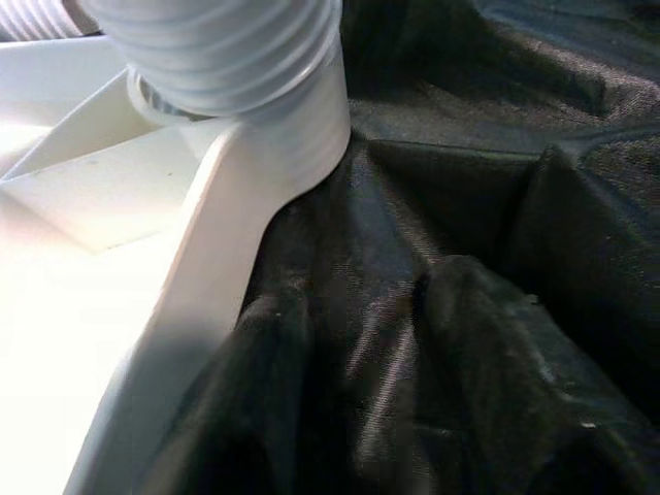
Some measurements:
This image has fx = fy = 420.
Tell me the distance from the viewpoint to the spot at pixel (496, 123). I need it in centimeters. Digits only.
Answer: 11.9
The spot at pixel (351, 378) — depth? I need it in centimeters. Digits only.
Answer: 9.3
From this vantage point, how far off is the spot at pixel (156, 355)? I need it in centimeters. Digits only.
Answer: 6.5
